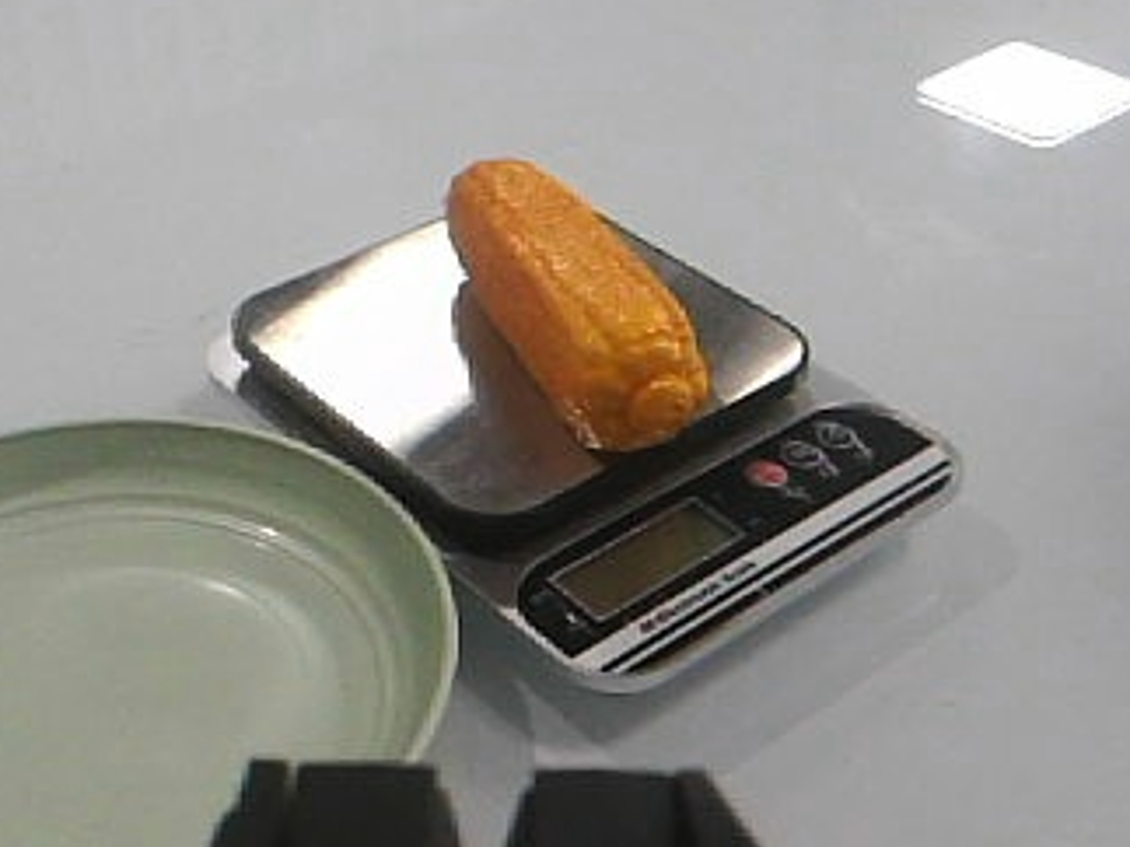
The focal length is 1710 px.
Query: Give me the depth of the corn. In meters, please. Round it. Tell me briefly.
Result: Around 0.46 m.
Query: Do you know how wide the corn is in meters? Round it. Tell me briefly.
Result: Around 0.04 m, I'd say.
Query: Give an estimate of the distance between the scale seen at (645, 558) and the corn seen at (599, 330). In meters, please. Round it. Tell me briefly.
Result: I get 0.06 m.
